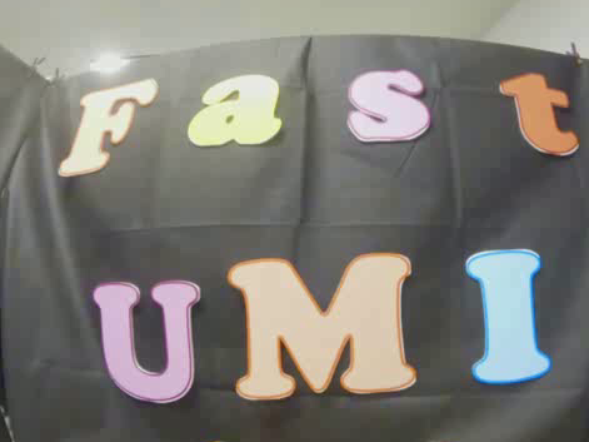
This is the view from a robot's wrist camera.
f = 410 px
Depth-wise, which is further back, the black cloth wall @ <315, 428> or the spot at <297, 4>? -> The spot at <297, 4> is the farther one.
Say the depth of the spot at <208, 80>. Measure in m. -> Roughly 1.032 meters.
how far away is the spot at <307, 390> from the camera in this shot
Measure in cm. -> Maybe 73.3 centimeters.
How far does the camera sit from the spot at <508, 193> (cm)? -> Roughly 83.3 centimeters from the viewpoint.
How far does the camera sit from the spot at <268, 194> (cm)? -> 88.4 centimeters.
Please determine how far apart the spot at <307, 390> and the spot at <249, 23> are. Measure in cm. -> About 276.5 centimeters.
